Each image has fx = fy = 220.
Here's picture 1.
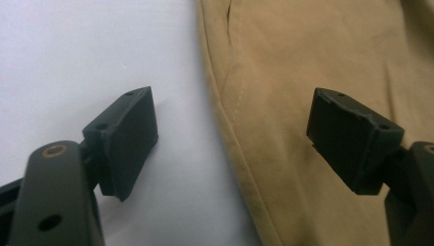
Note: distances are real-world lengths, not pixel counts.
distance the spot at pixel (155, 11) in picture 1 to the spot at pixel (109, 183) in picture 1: 10 centimeters
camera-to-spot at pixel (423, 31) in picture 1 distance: 15 centimeters
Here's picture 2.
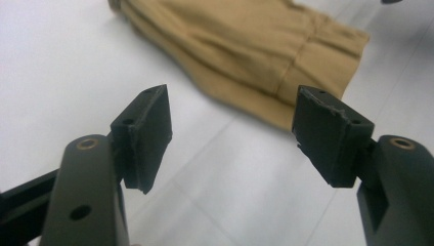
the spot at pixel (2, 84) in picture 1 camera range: 10 centimeters
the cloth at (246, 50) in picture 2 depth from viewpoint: 17 centimeters
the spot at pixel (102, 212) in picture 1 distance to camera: 9 centimeters
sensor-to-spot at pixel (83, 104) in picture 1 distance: 10 centimeters
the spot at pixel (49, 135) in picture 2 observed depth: 15 centimeters
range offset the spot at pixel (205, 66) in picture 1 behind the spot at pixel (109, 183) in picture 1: 5 centimeters
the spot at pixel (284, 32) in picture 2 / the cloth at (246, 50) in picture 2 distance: 4 centimeters
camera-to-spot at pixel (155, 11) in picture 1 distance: 12 centimeters
